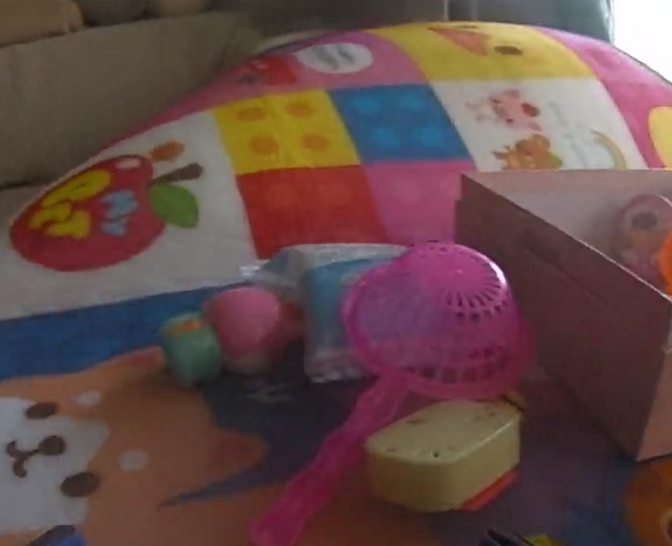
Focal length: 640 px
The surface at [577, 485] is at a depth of 22 centimetres.
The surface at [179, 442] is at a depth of 25 centimetres.
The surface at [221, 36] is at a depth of 115 centimetres.
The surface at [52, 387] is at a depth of 30 centimetres.
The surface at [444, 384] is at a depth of 25 centimetres.
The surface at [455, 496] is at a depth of 19 centimetres.
